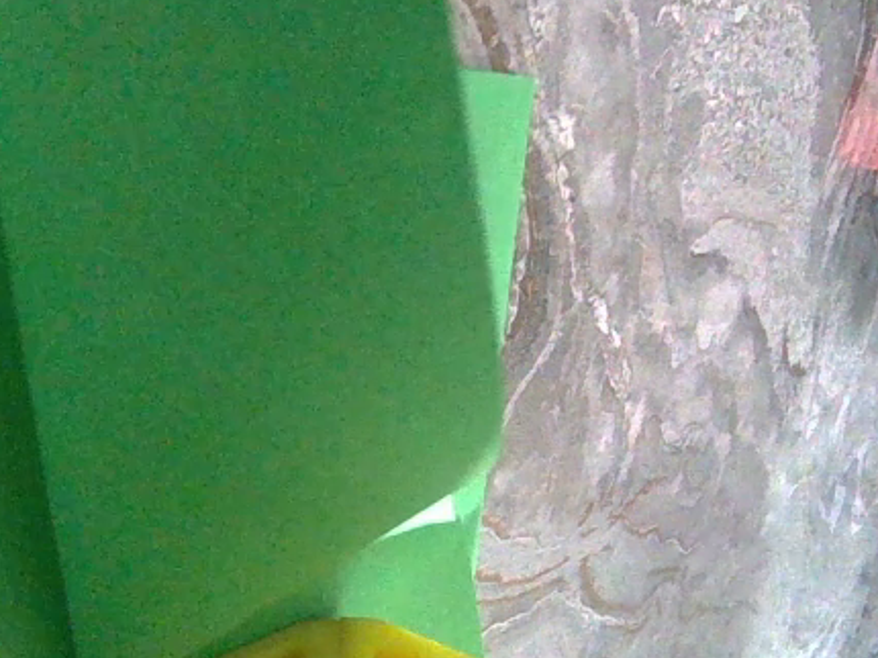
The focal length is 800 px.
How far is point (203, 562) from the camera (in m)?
0.076
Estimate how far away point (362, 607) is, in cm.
9.3
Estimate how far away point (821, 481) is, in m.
0.299
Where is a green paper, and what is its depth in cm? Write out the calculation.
Pixel: (227, 144)
Edges: (23, 340), (482, 264)
Size in pixels = √((482 − 23)² + (340 − 264)²) = 465 px
Physical size ≈ 3.9 cm
Distance from the camera = focal length × physical size / size in pixels = 800 × 3.9 / 465 = 6.7 cm
